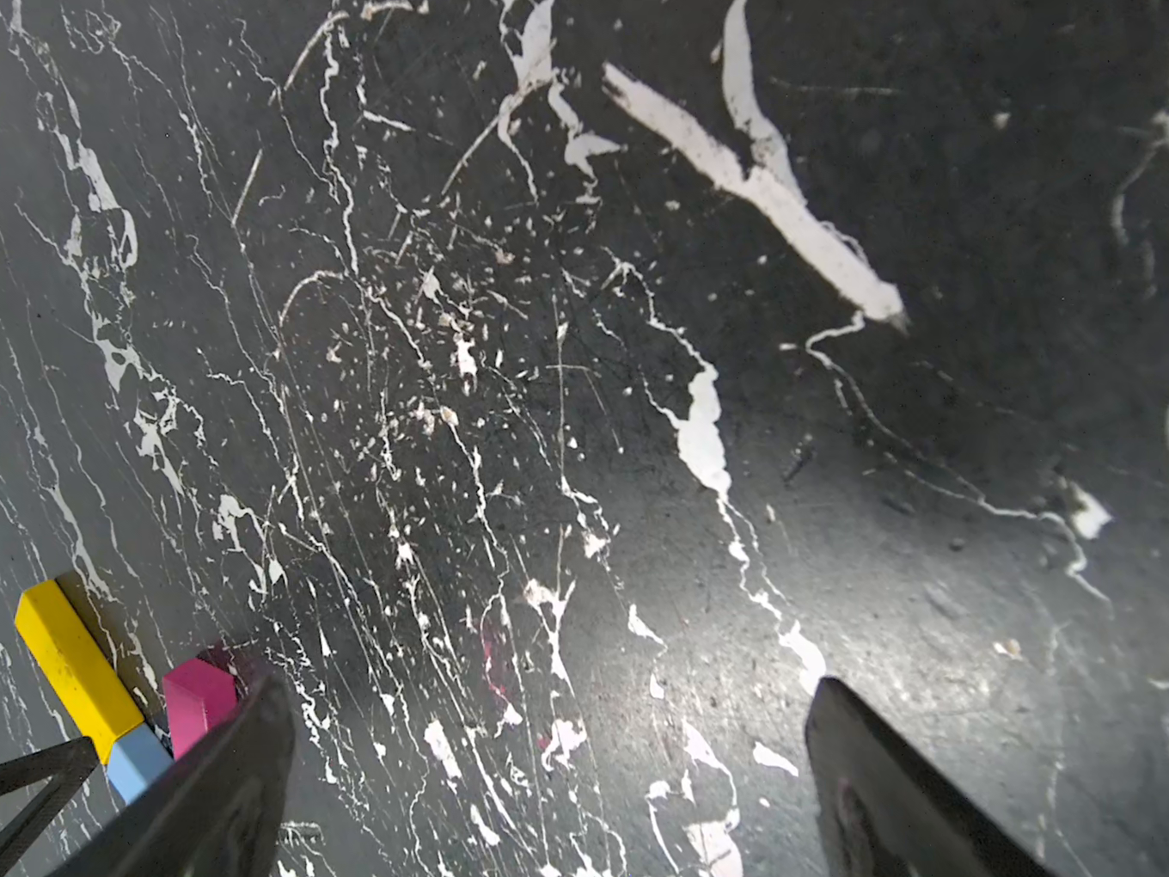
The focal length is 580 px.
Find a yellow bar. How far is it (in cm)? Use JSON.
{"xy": [87, 685], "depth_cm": 28.6}
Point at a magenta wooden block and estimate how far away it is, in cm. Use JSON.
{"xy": [201, 700], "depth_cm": 23.6}
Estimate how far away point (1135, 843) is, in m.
0.115
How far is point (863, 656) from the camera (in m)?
0.132
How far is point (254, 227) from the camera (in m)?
0.194
